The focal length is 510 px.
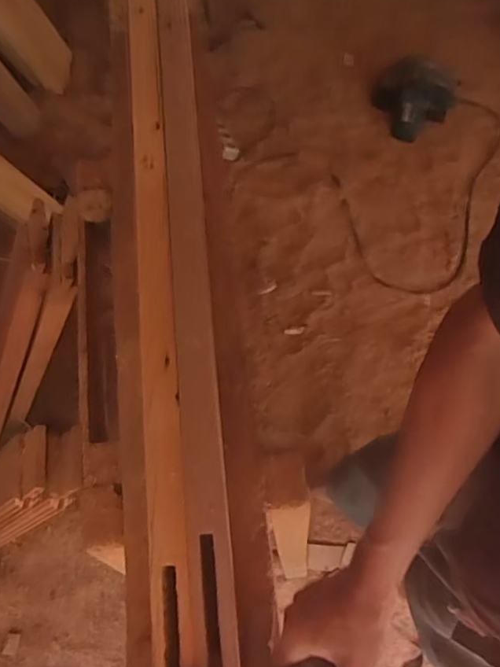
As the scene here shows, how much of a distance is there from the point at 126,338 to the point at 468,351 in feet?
1.392

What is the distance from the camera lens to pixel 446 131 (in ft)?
5.304

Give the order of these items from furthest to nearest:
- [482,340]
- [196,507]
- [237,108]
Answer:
[237,108] > [196,507] > [482,340]

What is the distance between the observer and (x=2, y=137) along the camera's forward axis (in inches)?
59.06

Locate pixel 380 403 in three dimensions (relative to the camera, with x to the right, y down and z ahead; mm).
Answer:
(355, 196, 1349)

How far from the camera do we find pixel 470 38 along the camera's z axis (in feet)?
5.875

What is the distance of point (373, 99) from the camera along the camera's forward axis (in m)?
1.740

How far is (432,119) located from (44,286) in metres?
1.353

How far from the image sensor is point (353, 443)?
1333mm

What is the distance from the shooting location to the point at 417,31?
1.811 m

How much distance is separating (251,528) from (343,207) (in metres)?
1.244

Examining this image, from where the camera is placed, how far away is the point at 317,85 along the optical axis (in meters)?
1.774

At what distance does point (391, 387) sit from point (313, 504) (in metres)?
0.379

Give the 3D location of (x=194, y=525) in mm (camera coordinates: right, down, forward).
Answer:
(-50, 181, 464)

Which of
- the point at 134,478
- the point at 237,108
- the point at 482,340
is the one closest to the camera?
the point at 482,340

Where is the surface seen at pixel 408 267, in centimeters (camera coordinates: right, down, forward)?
(47.3, -18.2, 152.3)

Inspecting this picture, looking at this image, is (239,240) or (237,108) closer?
(239,240)

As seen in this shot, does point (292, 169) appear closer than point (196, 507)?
No

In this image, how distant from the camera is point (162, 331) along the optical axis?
537 mm

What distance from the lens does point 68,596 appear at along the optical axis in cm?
105.2

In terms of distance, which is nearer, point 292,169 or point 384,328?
point 384,328

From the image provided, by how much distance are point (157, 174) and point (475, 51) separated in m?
1.636

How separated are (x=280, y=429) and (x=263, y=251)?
537 mm
